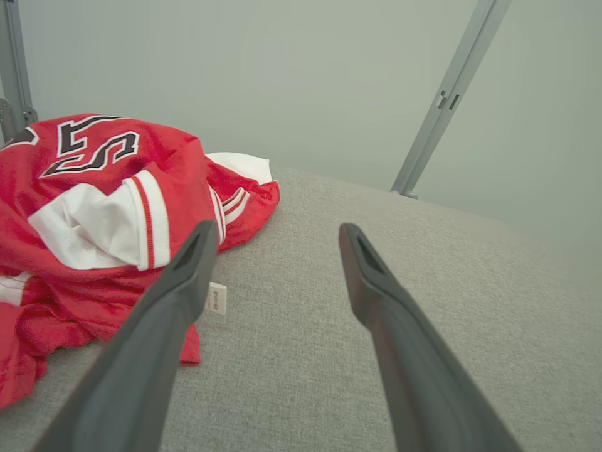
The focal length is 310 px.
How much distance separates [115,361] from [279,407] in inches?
6.07

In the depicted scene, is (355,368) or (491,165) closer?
(355,368)

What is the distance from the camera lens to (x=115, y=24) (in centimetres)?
58.5

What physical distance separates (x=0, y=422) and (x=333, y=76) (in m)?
0.715

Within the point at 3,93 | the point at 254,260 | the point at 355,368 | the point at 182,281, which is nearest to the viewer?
the point at 182,281

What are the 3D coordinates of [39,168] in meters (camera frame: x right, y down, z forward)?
(-0.172, -0.038, 0.181)

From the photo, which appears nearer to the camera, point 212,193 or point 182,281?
point 182,281

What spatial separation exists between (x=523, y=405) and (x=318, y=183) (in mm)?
308

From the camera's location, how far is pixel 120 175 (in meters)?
0.198

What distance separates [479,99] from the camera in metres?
0.715

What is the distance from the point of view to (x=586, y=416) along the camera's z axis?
238 millimetres

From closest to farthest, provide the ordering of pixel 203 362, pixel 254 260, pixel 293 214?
pixel 203 362, pixel 254 260, pixel 293 214

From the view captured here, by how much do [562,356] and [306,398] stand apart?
0.237 m

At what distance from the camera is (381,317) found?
0.247 ft

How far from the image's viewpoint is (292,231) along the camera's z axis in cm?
31.7

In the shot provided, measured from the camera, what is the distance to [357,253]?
90 millimetres

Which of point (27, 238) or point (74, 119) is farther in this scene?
point (74, 119)

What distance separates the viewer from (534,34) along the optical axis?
64.3cm

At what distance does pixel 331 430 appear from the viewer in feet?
0.608

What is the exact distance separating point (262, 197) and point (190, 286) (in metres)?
0.241

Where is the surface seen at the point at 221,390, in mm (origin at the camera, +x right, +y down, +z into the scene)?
(-48, 99, 183)

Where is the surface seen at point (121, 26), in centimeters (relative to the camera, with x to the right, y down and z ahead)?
(-37.7, -42.3, 58.8)

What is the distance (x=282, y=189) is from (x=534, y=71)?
2.195ft
